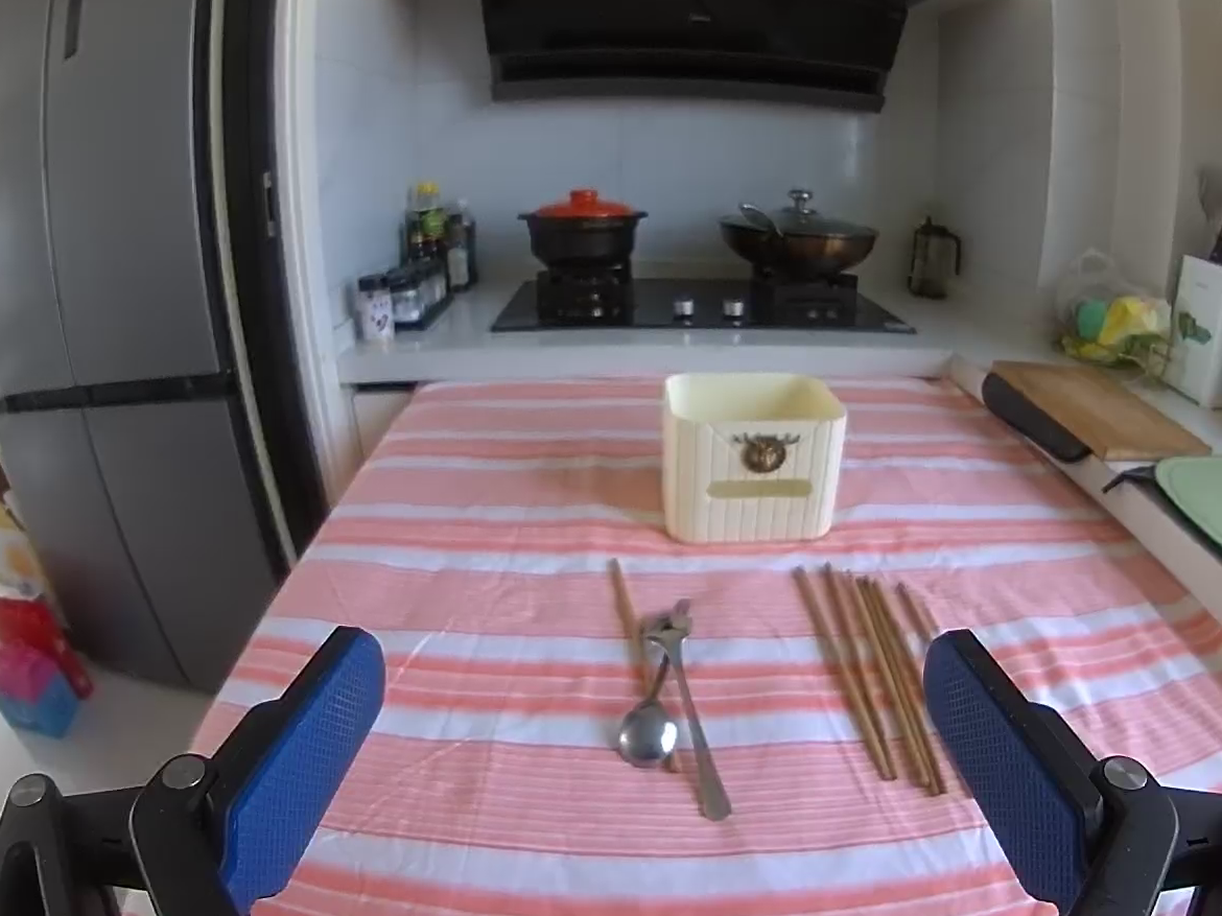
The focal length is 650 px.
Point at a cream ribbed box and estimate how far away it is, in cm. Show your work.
Location: (751, 444)
Edges: (663, 457), (840, 457)
Size in pixels = 840 - 663 = 177 px
Actual size ~ 16.2 cm
Distance = focal length * actual size / size in pixels = 650 * 16.2 / 177 = 59.5 cm
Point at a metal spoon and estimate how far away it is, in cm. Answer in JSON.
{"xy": [647, 736], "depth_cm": 38.5}
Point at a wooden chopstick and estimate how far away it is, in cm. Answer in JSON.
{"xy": [826, 642], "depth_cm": 47.9}
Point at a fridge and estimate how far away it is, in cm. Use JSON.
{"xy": [124, 567], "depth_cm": 106.9}
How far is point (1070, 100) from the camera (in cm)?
90.2
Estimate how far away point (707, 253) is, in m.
1.509
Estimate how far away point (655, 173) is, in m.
1.422
